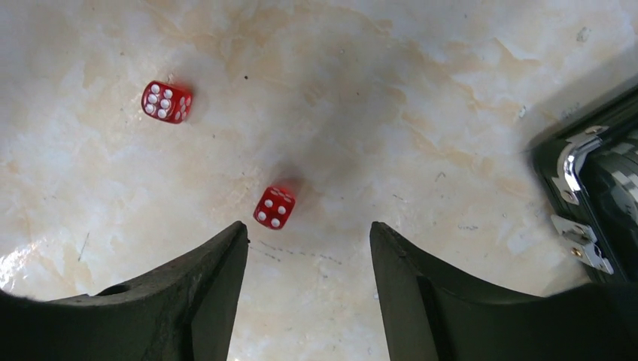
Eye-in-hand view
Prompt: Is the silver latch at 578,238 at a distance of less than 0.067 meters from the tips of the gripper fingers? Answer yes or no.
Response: No.

